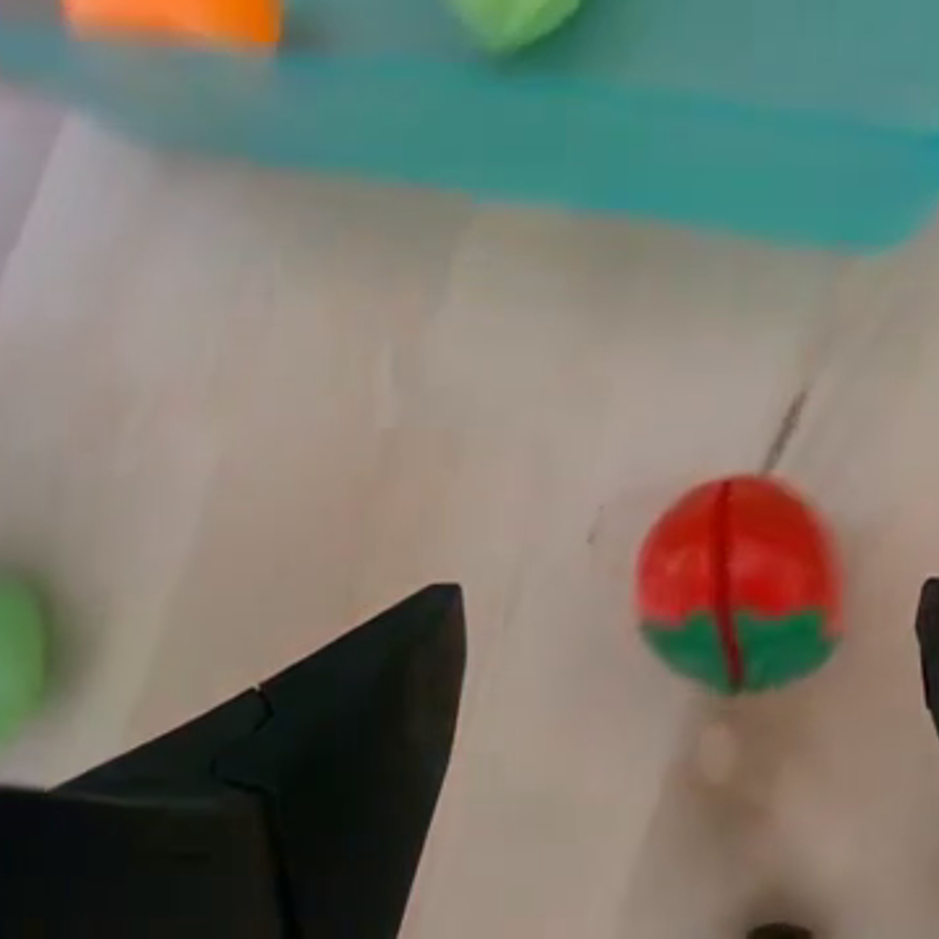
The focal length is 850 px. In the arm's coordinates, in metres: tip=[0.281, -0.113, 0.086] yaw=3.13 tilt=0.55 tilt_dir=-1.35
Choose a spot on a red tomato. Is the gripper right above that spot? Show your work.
Red tomato: pixel (734, 585)
Where the gripper would land: (687, 629)
Offset right in the picture ≈ 0.008 m
Offset up in the picture ≈ 0.008 m
Picture right, in the arm's axes = (cos(yaw), sin(yaw)) = (cos(3.13), sin(3.13)) = (-1.000, 0.012)
Picture up, in the arm's axes = (-sin(yaw), cos(yaw)) = (-0.012, -1.000)
Move = offset right * picture right + offset up * picture up = 0.008 * (-1.000, 0.012) + 0.008 * (-0.012, -1.000) = (-0.008, -0.008) m
New position = tip + move = (0.281, -0.113) + (-0.008, -0.008) = (0.273, -0.121) m
Distance to move = sqrt((-0.008)^2 + (-0.008)^2) = 0.011 m
Lined up (within 0.02 m)? 0.011 < 0.02, so yes
